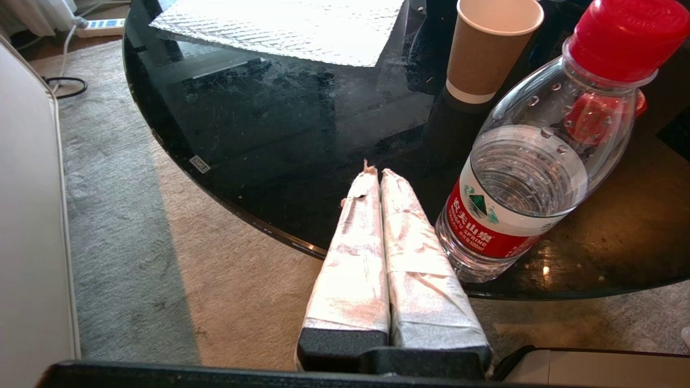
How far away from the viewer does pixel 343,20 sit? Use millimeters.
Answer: It's about 471 mm away.
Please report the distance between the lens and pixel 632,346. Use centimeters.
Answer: The camera is 67.2 cm from pixel 632,346.
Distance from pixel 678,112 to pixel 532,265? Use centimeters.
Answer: 28.1 cm or so.
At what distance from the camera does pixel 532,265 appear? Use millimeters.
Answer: Roughly 297 mm from the viewpoint.
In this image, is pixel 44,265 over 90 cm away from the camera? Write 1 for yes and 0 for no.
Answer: 0
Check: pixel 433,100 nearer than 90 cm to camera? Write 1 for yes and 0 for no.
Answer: 1
